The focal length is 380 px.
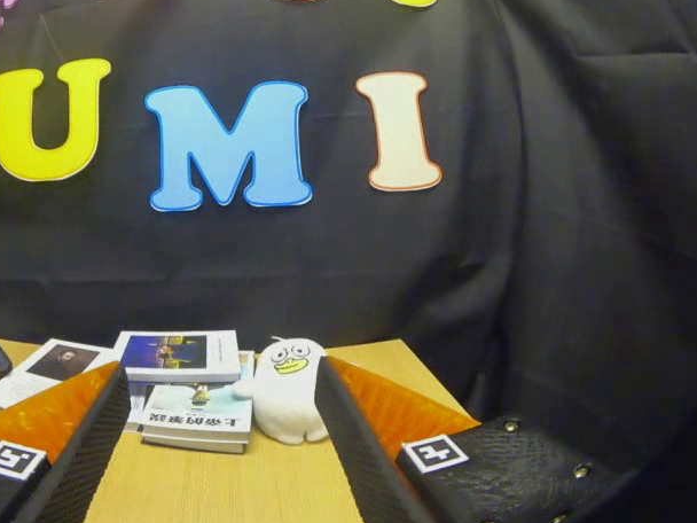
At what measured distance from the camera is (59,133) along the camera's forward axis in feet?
2.027

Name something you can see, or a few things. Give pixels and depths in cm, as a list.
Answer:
- white duck plush (288,388): 53.1 cm

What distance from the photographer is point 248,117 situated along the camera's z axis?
0.731 metres

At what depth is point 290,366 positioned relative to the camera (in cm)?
55.1

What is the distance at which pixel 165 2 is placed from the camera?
58.9 centimetres

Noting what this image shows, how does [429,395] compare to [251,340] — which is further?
[251,340]

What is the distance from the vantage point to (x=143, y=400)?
545 millimetres

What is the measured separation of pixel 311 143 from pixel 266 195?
164mm

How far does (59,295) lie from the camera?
72.9cm

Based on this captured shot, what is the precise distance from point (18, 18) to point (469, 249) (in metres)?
1.338

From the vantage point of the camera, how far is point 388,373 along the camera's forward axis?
760 millimetres

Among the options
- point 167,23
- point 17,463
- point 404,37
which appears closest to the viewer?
point 17,463

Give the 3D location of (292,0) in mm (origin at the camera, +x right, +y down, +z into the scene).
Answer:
(-70, -675, 663)

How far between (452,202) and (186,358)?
693 mm

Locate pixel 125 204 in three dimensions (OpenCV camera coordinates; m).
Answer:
(-0.488, -0.140, 0.717)

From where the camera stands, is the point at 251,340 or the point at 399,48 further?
the point at 251,340

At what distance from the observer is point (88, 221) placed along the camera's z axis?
70.3 cm

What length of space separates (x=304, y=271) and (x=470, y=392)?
25.11 inches
